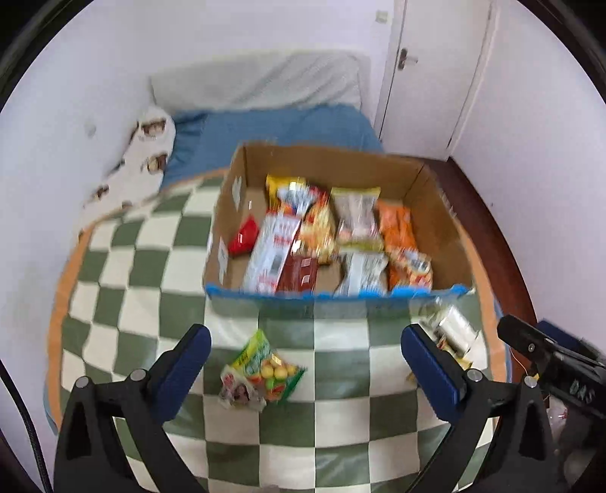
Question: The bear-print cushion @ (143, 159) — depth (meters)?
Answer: The camera sees the bear-print cushion @ (143, 159) at a depth of 1.000 meters.

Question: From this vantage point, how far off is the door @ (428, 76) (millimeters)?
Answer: The door @ (428, 76) sits 1355 millimeters from the camera.

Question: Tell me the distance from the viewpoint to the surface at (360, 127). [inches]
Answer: Relative to the camera, the surface at (360, 127) sits at a depth of 51.5 inches.

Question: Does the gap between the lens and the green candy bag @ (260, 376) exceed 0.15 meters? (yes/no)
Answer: yes

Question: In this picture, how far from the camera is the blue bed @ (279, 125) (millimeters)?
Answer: The depth of the blue bed @ (279, 125) is 1273 millimeters.

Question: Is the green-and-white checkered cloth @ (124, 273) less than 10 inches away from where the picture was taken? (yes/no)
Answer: no

